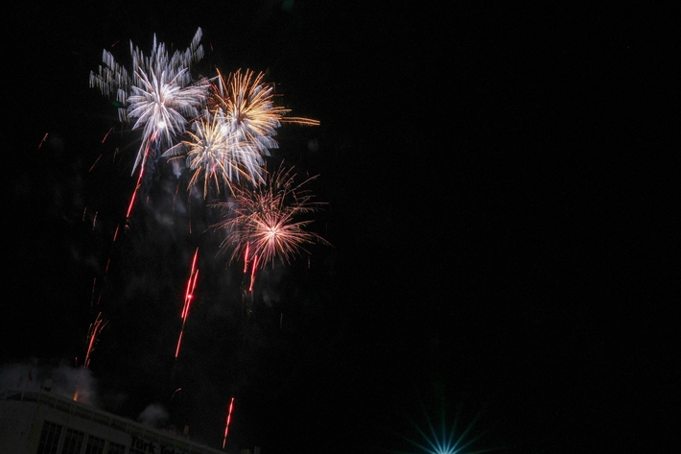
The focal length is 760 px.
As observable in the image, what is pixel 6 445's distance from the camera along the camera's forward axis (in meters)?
63.0

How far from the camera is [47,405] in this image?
218ft

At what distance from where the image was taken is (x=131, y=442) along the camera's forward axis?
72.5m

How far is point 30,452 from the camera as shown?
63607mm
